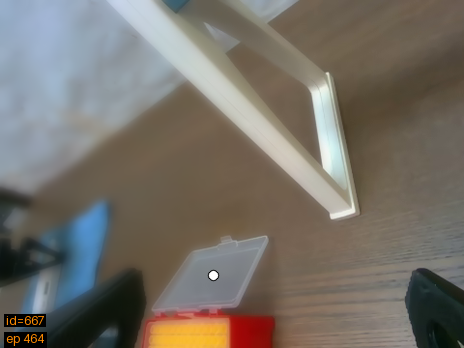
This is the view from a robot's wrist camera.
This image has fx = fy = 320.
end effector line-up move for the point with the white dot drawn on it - Left 7cm, then down 18cm
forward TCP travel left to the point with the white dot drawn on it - 17cm
